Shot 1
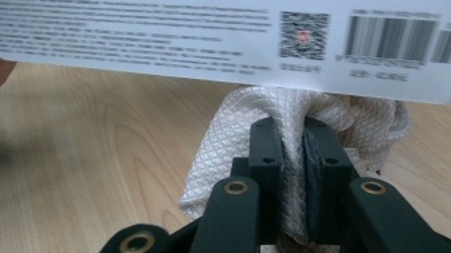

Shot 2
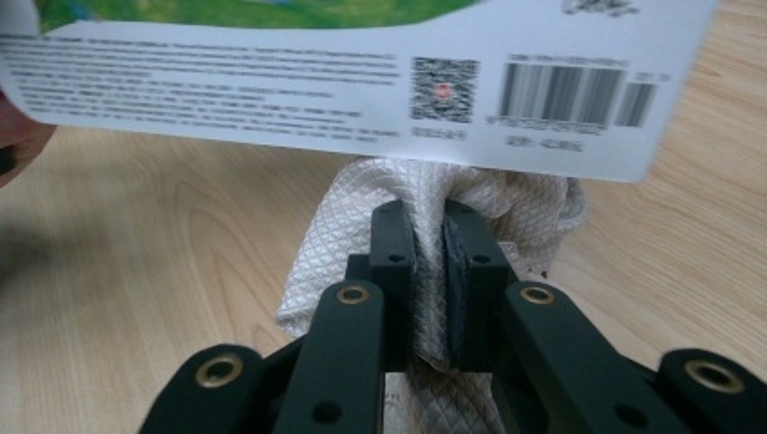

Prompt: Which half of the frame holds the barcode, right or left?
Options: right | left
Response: right

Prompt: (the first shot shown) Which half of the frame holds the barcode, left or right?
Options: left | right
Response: right

